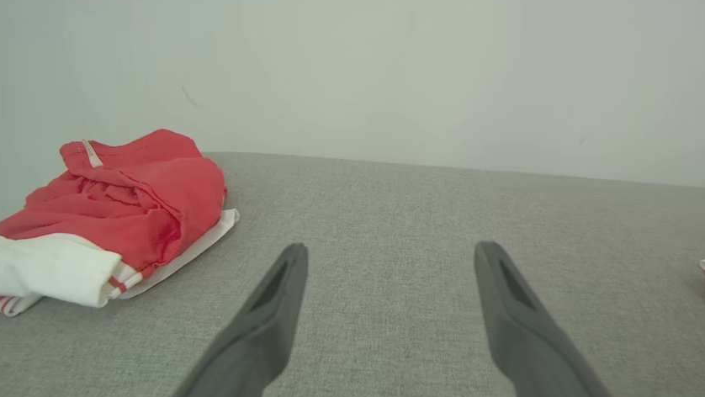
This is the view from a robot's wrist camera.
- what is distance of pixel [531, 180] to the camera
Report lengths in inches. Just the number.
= 16.4
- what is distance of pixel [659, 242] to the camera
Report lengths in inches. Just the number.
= 12.0
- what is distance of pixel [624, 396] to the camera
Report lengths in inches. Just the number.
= 7.4
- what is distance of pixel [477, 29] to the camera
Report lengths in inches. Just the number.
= 21.5
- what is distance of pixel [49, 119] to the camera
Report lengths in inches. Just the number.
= 26.9
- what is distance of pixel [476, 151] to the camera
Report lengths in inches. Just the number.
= 24.1
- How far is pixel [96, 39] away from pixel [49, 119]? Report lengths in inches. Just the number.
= 6.5
